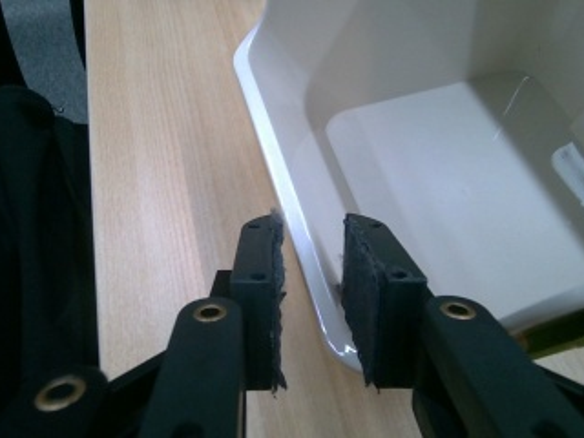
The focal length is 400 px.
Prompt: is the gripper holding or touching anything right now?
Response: not clearly, its jaws are open around the white container's rim

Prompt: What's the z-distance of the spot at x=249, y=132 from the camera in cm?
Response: 20.5

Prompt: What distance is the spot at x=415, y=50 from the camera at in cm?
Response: 19.5

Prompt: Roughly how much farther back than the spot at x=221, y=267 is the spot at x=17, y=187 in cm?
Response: 4.7

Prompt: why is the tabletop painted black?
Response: it isn't, it's light wood

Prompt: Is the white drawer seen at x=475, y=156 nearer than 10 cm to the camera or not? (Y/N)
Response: N.

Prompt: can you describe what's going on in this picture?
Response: a dark two-fingered gripper is reaching over a light wood table, with its open jaws around the rim of a glossy white container. the container looks mostly empty, apart from a small white thing at the right edge. some dark fabric and a bit of grey carpet show on the left.

